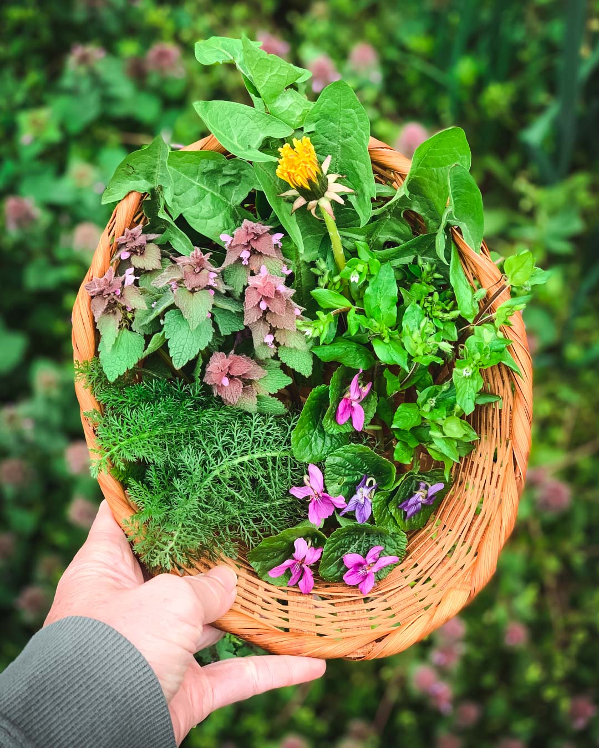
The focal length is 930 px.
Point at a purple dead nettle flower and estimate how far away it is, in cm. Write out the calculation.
Pixel: (269, 310)
Endpoints: (265, 265), (271, 354)
Span in the image = sqrt((271 - 265)**2 + (354 - 265)**2) = 89 px
Real span ~ 3.7 cm
Distance from the camera = focal length * real span / span in the image = 930 * 3.7 / 89 = 38.7 cm
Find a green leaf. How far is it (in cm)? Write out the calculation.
Pixel: (344, 141)
Endpoints: (328, 85), (367, 221)
Span in the image = sqrt((367 - 328)**2 + (221 - 85)**2) = 141 px
Real span ~ 6.2 cm
Distance from the camera = focal length * real span / span in the image = 930 * 6.2 / 141 = 40.9 cm
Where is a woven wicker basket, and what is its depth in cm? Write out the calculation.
Pixel: (432, 547)
Endpoints: (136, 192), (455, 615)
Span in the image = sqrt((455 - 136)**2 + (615 - 192)**2) = 530 px
Real span ~ 23.6 cm
Distance from the camera = focal length * real span / span in the image = 930 * 23.6 / 530 = 41.4 cm
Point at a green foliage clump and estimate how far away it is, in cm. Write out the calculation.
Pixel: (194, 469)
Endpoints: (84, 369), (283, 529)
Span in the image = sqrt((283 - 84)**2 + (529 - 369)**2) = 255 px
Real span ~ 11.2 cm
Distance from the camera = focal length * real span / span in the image = 930 * 11.2 / 255 = 40.8 cm
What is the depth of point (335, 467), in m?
0.410
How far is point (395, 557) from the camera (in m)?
0.415
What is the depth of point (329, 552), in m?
0.413
